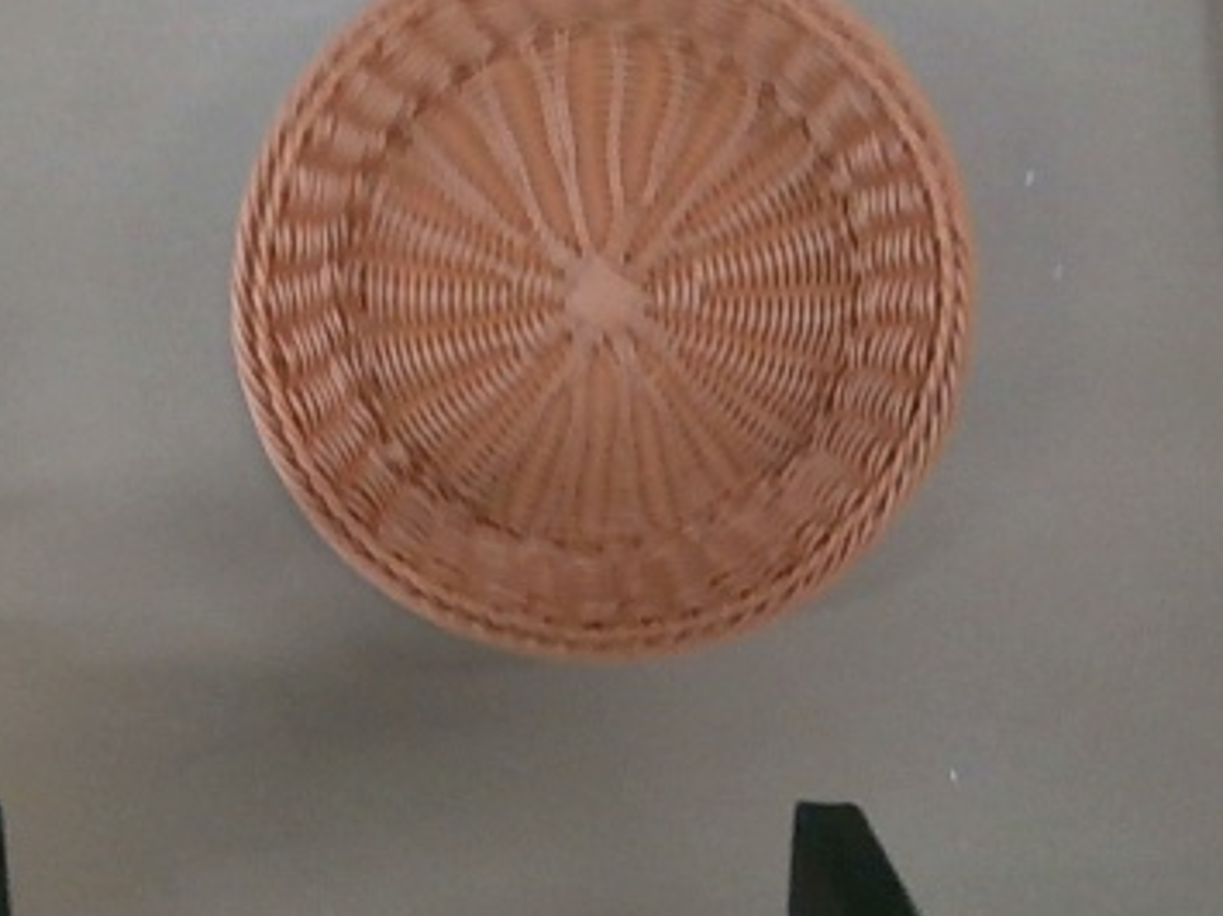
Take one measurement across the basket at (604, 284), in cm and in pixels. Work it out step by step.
Real size: about 28.8 cm
Edges: (235, 289), (969, 289)
Size in the image = 969 - 235 = 734 px
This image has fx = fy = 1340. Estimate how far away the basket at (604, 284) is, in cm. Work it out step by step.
Depth = focal length * real size / size in the image = 1340 * 28.8 / 734 = 52.6 cm
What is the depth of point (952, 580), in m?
0.603
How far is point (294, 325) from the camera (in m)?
0.547
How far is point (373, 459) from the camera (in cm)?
57.2
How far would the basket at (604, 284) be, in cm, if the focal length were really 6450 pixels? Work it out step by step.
Depth = focal length * real size / size in the image = 6450 * 28.8 / 734 = 253.1 cm
